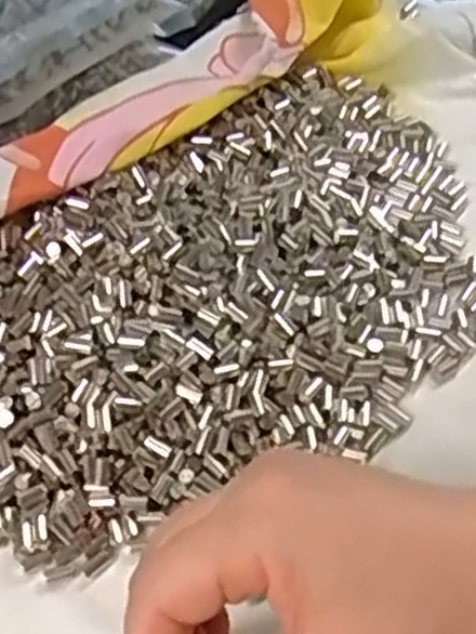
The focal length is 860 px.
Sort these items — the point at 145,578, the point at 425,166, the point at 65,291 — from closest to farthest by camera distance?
1. the point at 145,578
2. the point at 65,291
3. the point at 425,166

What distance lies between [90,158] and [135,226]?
41mm

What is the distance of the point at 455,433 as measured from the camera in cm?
33.4

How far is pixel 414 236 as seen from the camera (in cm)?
38.9

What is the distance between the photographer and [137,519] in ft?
1.045

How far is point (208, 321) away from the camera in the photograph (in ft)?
1.143

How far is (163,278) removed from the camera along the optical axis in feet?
1.163

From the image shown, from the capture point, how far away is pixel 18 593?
308 mm

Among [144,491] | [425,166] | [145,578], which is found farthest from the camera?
[425,166]

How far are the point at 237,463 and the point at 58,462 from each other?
67 mm

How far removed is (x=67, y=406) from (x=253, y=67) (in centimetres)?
19.2

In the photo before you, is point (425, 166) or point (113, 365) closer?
point (113, 365)

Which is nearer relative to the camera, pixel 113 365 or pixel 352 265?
pixel 113 365

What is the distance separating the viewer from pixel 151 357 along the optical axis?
1.110ft

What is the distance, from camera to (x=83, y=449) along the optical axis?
325mm

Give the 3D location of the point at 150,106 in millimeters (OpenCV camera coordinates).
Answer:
(-42, -100, 410)

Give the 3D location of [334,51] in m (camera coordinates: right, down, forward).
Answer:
(0.053, -0.146, 0.476)

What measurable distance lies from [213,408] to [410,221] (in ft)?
0.437

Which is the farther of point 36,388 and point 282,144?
point 282,144

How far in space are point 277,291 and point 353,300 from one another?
0.107ft

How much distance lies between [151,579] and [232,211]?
19.8 cm

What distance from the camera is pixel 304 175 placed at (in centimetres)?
40.5

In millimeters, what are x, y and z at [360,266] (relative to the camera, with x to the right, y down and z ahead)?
(53, -22, 374)
